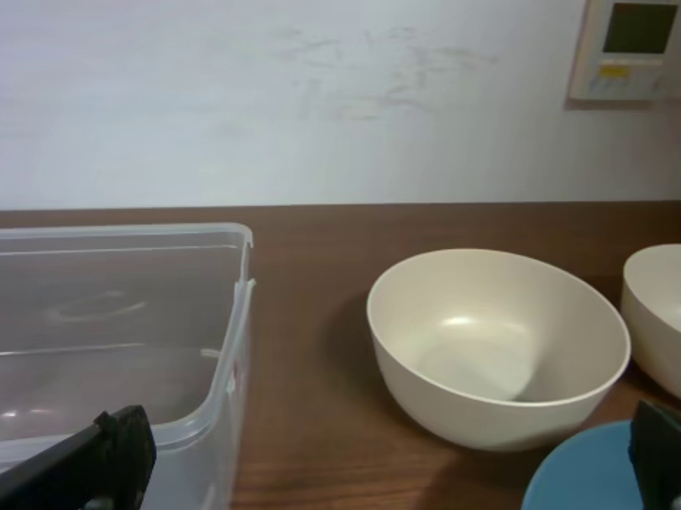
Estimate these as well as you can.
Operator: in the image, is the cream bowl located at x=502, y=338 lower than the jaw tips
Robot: no
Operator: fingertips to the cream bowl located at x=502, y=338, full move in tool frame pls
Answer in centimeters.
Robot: right by 9.8 cm, down by 14.7 cm and forward by 25.2 cm
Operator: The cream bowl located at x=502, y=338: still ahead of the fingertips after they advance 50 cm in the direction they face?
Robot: no
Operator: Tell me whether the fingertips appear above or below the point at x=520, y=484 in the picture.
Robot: above
